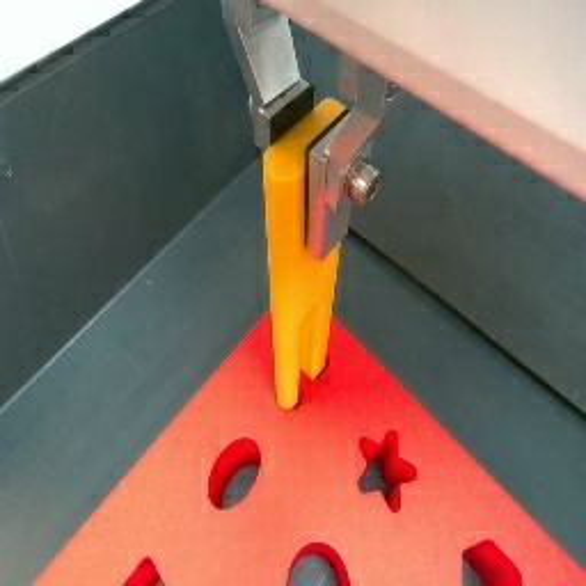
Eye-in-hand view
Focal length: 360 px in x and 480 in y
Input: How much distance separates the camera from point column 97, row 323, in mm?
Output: 327 mm
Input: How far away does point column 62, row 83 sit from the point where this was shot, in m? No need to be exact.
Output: 0.26 m
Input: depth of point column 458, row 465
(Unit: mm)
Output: 225 mm
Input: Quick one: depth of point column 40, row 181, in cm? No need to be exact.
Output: 27 cm
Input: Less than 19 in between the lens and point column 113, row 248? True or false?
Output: True
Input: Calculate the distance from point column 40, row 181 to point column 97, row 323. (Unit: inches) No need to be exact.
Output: 4 in
